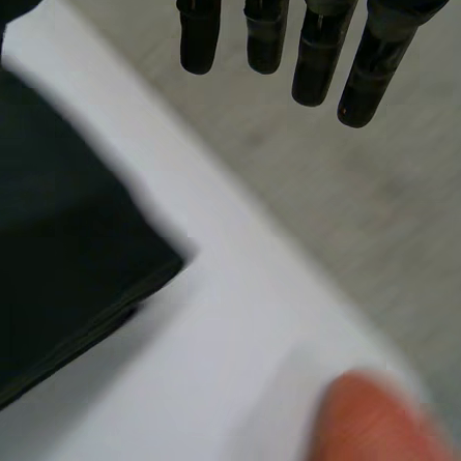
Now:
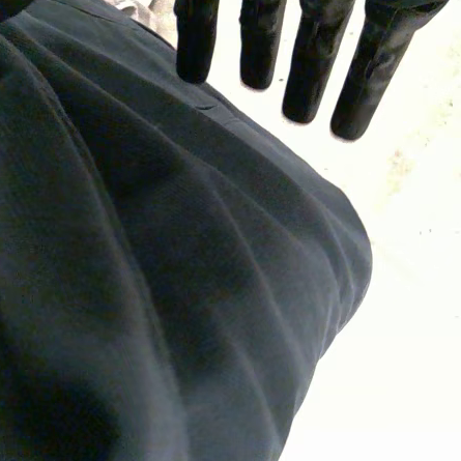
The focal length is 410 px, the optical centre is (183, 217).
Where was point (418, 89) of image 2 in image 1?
out of view
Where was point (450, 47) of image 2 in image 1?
out of view
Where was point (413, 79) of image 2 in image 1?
out of view
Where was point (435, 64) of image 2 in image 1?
out of view
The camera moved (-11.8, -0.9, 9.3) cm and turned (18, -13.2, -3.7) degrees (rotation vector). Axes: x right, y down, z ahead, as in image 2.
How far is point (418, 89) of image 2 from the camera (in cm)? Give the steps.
Match in image 1: out of view, so can't triangulate
Depth ~ 55.3 cm
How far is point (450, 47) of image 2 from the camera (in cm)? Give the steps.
Match in image 1: out of view, so can't triangulate
Depth ~ 53.3 cm
